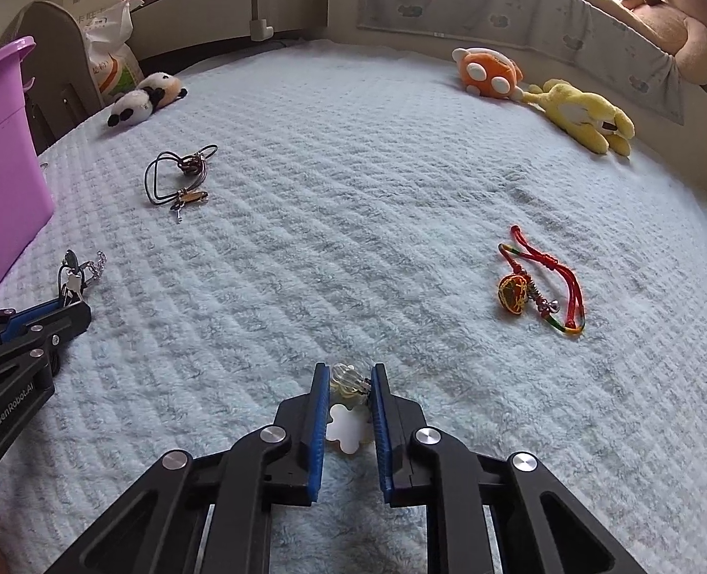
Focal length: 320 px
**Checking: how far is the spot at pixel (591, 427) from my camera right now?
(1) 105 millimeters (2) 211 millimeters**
(1) 105 millimeters

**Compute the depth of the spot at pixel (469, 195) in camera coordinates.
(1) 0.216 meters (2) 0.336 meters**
(1) 0.216 meters

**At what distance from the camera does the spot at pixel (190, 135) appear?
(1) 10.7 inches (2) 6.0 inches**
(1) 10.7 inches

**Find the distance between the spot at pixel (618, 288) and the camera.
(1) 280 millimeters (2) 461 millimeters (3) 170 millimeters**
(3) 170 millimeters

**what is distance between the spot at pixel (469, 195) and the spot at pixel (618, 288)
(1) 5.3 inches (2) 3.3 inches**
(1) 5.3 inches

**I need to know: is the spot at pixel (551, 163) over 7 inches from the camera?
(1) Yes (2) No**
(1) Yes

